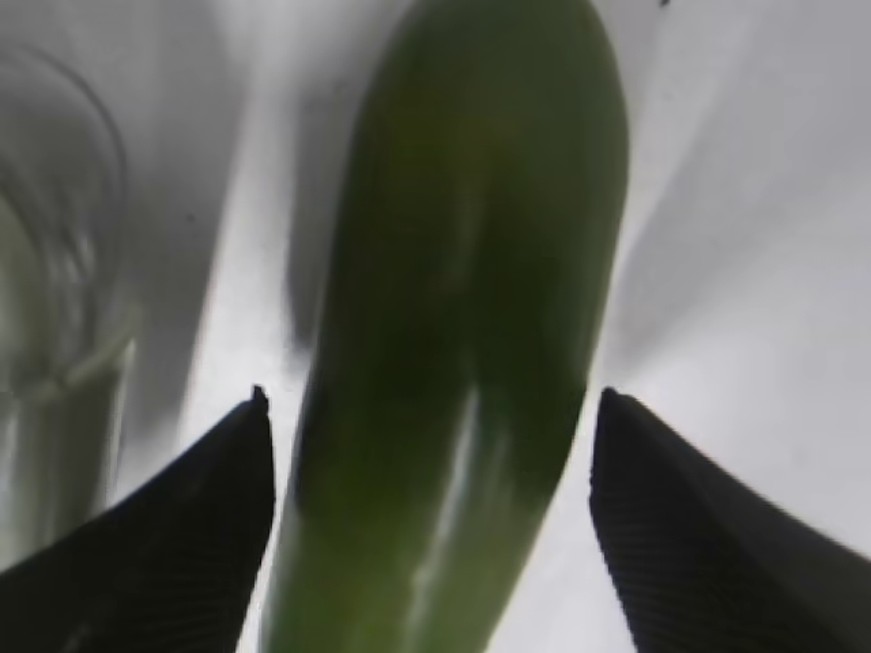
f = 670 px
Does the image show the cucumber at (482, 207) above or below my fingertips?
above
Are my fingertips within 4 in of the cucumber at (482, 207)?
yep
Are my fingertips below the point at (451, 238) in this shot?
yep
